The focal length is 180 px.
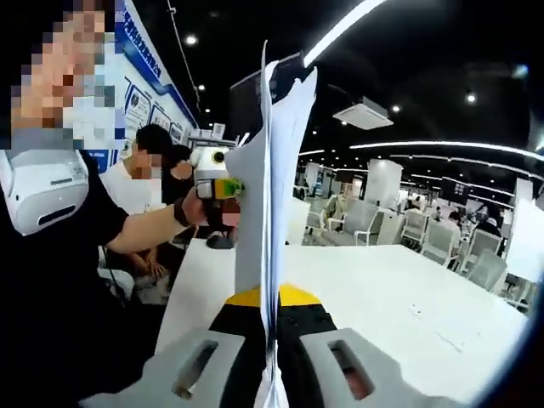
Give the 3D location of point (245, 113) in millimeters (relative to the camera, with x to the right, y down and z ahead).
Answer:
(-157, -540, 932)

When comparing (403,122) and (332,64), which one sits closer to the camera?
(332,64)

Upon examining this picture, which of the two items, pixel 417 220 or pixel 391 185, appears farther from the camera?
pixel 391 185

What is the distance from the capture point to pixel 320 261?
60.8cm

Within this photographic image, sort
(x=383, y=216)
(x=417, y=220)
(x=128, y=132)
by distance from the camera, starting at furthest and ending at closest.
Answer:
(x=383, y=216), (x=417, y=220), (x=128, y=132)

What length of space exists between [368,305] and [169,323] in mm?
450

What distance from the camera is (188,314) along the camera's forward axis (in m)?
0.262

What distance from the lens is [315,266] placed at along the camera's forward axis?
0.565 meters

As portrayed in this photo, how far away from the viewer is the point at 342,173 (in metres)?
5.366

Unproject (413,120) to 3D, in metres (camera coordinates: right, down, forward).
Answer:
(2.922, -1.784, 2.508)

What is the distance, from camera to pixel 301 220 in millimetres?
2209

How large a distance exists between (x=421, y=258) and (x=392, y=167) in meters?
6.365

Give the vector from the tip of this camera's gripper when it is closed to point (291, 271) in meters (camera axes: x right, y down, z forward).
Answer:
(0.047, 0.139, 0.380)

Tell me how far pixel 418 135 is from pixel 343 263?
175.68 inches

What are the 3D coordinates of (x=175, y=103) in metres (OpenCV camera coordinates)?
(-1.955, -2.085, 2.786)

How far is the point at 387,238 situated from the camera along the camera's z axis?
3.011 m

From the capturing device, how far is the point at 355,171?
5592 millimetres

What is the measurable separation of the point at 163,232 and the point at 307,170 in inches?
212.30

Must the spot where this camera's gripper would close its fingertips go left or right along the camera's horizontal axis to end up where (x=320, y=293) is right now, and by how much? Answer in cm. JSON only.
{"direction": "right", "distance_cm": 11.4}

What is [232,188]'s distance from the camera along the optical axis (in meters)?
0.212

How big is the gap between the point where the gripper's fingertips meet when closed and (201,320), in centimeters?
24.5

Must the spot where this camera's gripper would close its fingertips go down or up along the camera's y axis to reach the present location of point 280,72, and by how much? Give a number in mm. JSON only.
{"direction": "up", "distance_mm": 684}

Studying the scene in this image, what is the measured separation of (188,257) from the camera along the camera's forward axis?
0.473 metres

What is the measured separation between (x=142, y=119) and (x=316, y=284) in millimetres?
2602

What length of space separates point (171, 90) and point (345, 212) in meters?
3.712

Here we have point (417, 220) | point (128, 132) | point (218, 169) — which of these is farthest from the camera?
point (417, 220)

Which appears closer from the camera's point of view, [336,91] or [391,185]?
[336,91]
